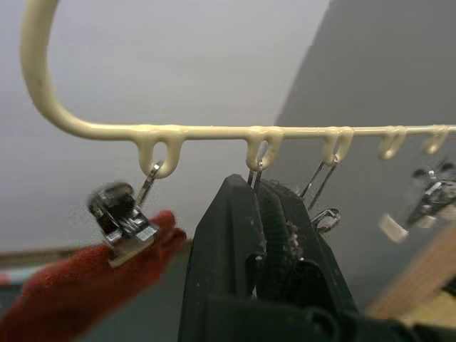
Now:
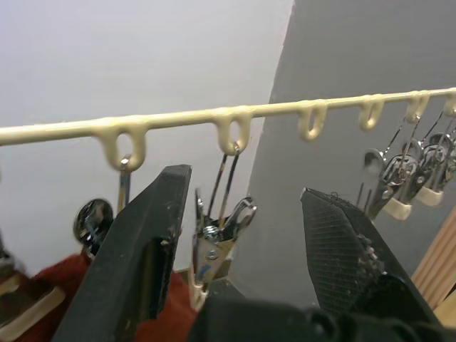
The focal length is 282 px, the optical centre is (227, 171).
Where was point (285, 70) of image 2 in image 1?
[307, 53]
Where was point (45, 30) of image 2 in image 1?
out of view
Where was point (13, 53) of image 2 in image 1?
out of view
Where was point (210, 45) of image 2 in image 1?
[238, 14]
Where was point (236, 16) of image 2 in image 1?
out of view
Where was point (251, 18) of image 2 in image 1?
out of view
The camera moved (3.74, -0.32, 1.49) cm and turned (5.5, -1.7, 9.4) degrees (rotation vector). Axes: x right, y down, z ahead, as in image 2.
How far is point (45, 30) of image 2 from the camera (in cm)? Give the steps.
In image 1: out of view, so can't triangulate
Estimated depth ≈ 59.2 cm
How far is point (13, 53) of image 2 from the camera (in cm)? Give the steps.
In image 1: out of view, so can't triangulate
Estimated depth ≈ 58.0 cm
